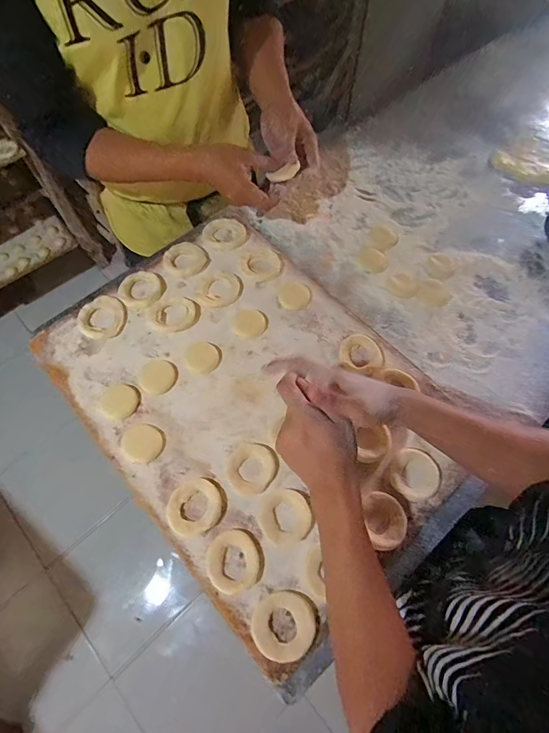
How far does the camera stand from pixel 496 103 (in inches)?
35.76

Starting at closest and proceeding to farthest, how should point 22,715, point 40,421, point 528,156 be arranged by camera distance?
point 528,156 → point 22,715 → point 40,421

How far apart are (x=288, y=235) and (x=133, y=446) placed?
450 millimetres

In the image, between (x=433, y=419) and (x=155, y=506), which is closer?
(x=433, y=419)

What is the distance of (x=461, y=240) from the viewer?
71.1 cm

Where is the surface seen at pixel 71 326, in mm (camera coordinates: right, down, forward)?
(-324, -63, 612)

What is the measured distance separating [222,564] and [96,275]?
5.768 feet

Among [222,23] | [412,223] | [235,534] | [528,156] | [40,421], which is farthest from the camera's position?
[40,421]

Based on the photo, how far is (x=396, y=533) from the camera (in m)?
0.487

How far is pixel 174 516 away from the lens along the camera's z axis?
49.1 cm

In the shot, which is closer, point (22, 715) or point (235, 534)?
point (235, 534)

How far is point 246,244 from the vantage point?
26.79 inches

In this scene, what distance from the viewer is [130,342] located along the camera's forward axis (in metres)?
0.597

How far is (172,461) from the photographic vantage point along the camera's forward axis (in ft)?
1.737

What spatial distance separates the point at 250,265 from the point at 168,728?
53.31 inches

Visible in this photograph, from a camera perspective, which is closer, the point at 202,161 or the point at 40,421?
the point at 202,161

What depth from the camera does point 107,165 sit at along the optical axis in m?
0.592

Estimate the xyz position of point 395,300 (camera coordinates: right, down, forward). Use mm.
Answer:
(204, -111, 647)

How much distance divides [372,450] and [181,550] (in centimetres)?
27.8

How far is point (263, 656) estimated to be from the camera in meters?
0.434

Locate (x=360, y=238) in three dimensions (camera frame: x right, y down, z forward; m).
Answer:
(0.157, -0.234, 0.703)

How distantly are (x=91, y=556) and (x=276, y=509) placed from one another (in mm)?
1320

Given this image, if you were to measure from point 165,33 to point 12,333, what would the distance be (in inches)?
67.11
